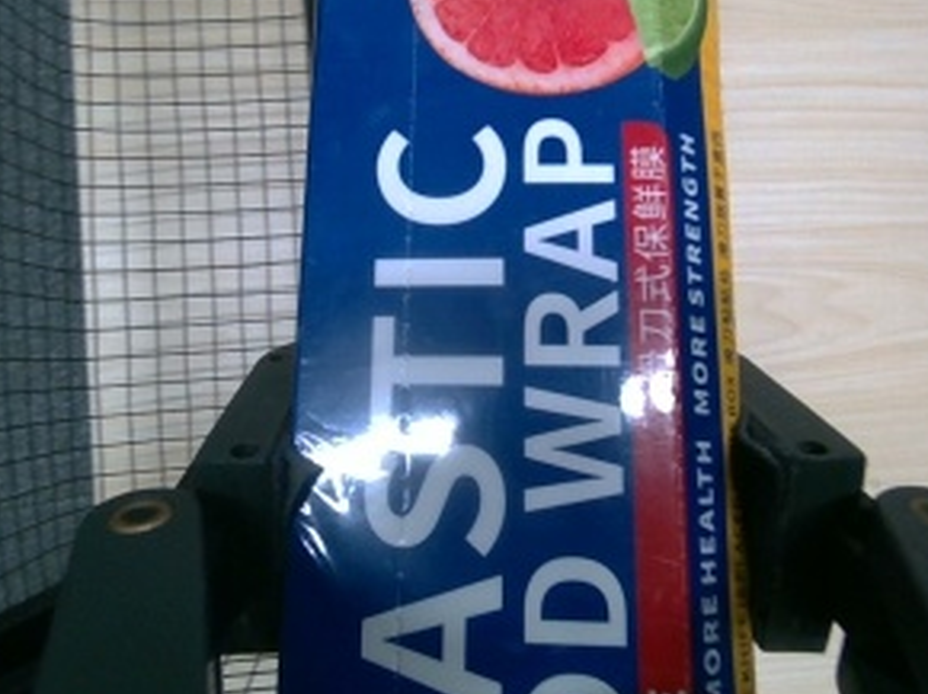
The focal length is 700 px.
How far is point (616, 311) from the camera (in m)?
0.077
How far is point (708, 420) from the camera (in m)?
0.076
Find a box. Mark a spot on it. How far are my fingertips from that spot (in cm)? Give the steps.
Where the fingertips would meet: at (485, 391), depth ≈ 11.4 cm
Box: at (516, 596), depth ≈ 7.2 cm
Forward = object depth - fingertip depth = 7.2 - 11.4 = -4.2 cm
Right of the fingertips ≈ 0.0 cm
Down from the fingertips ≈ 1.8 cm
Straight-line distance = √(forward² + right² + down²) = √((-4.2)² + 0.0² + 1.8²) = 4.6 cm
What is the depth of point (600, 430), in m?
0.075
